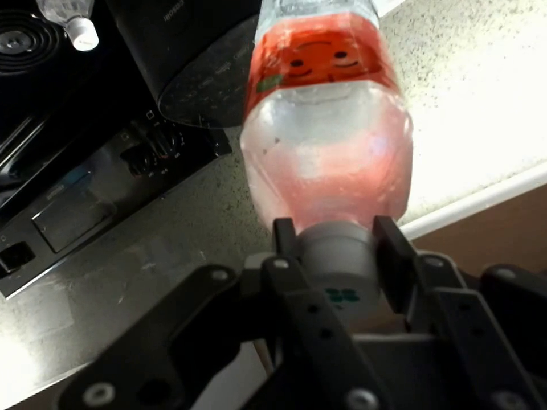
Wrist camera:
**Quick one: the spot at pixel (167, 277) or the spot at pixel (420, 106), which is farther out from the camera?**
Looks like the spot at pixel (167, 277).

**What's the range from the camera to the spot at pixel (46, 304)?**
The camera is 1.193 m from the spot at pixel (46, 304).

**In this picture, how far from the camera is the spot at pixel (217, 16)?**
Roughly 0.468 m from the viewpoint.

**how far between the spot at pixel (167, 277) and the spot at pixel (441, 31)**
Around 0.751 m, point to point.

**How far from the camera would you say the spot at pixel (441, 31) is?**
About 0.684 m.

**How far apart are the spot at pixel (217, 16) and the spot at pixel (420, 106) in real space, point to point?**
About 0.402 m, straight-line.

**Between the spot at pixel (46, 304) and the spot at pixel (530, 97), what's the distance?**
Roughly 1.267 m in a straight line.

